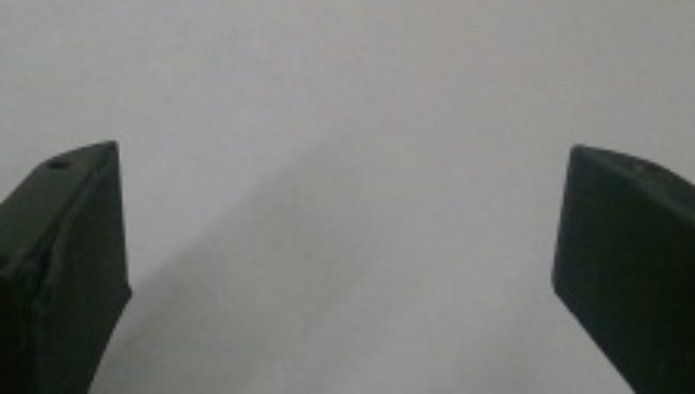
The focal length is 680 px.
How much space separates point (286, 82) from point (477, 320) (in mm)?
73

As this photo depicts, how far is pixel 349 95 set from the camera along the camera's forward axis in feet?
0.574

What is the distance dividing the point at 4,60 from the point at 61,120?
20mm

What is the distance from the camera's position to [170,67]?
0.158 metres

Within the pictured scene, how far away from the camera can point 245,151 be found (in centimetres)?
15.5

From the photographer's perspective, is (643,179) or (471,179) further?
(471,179)

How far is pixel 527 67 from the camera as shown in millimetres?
206

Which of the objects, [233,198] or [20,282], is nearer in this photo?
[20,282]

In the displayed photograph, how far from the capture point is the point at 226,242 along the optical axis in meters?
0.142

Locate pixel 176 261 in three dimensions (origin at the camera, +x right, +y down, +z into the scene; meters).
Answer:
(-0.035, 0.013, 0.136)

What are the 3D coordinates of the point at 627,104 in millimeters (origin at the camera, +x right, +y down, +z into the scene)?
(84, -28, 215)

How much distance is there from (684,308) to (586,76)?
0.142m

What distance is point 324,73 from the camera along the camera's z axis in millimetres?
175

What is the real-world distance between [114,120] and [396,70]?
0.078 meters

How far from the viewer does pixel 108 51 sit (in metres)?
0.153

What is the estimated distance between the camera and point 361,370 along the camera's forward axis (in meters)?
0.141

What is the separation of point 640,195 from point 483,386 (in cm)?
7.1

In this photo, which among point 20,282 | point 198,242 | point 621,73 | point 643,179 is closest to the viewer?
point 20,282

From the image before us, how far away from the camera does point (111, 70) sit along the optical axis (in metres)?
0.151

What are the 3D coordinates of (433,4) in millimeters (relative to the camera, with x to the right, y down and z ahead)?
(25, -57, 204)

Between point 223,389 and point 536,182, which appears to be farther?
point 536,182

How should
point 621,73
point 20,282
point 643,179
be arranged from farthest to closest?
point 621,73
point 643,179
point 20,282

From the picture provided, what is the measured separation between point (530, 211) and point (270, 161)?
6.9 centimetres
